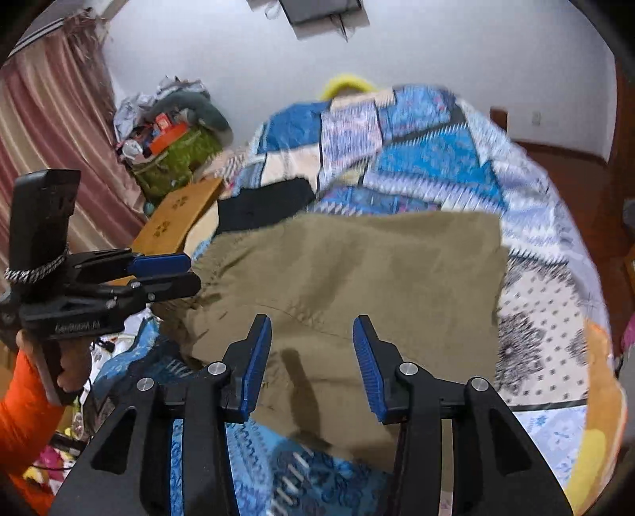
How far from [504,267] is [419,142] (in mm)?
380

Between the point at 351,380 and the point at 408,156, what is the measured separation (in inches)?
15.03

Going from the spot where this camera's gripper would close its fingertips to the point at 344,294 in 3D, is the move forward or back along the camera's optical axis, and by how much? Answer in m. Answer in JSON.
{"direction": "forward", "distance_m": 0.088}

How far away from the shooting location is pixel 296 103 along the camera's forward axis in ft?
4.215

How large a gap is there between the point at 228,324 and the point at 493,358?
26.9 centimetres

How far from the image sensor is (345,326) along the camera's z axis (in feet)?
0.645

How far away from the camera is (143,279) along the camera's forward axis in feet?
0.464

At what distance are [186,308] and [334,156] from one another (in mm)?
530

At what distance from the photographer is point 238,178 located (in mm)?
644

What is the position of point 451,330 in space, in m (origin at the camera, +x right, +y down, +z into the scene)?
(0.132, 0.063, 0.197)

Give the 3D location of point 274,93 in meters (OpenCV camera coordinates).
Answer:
(-0.225, -1.060, 1.253)

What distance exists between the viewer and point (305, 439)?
139 millimetres

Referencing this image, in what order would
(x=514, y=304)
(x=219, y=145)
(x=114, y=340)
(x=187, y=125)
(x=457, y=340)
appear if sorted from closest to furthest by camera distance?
(x=457, y=340)
(x=514, y=304)
(x=114, y=340)
(x=187, y=125)
(x=219, y=145)

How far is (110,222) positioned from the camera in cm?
122.1

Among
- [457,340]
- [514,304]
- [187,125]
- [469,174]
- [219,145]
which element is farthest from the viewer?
[219,145]

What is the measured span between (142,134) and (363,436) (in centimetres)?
204.6

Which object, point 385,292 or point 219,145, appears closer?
point 385,292

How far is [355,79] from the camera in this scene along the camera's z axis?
1090 mm

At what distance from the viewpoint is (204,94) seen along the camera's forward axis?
1.244 meters

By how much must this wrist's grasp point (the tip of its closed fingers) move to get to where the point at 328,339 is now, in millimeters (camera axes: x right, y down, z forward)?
(13, 23, 58)

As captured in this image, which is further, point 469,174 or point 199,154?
point 199,154

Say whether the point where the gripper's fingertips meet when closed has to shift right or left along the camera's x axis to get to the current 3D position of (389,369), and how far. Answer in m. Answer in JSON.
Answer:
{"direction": "right", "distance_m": 0.027}

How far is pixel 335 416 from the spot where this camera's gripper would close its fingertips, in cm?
6.9

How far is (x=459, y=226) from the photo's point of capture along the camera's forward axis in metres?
0.279

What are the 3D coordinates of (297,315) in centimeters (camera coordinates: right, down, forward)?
(-1.1, 4.3, 20.3)

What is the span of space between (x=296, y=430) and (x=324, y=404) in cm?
2.9

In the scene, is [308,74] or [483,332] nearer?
[483,332]
